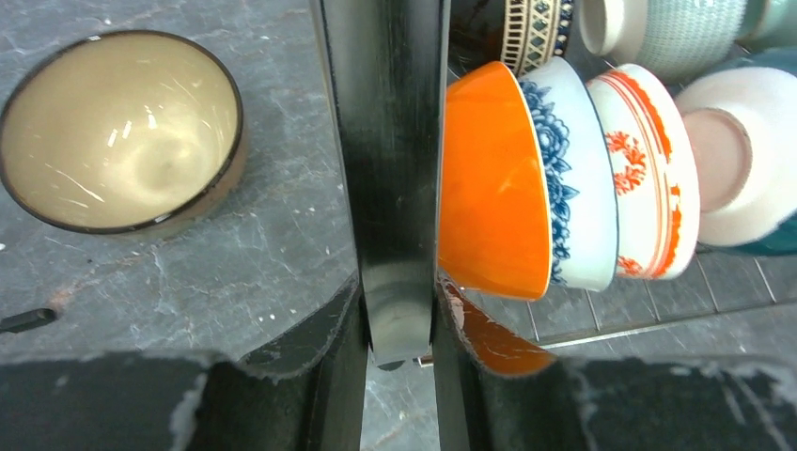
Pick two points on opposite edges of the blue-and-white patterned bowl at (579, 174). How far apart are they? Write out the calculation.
Real size: about 10.4 cm
Edges: (555, 57), (592, 289)
Size in pixels = sqrt((592 - 555)^2 + (289 - 57)^2) = 235 px
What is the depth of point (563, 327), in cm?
27.7
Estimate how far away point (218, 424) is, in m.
0.037
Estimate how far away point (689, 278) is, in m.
0.295
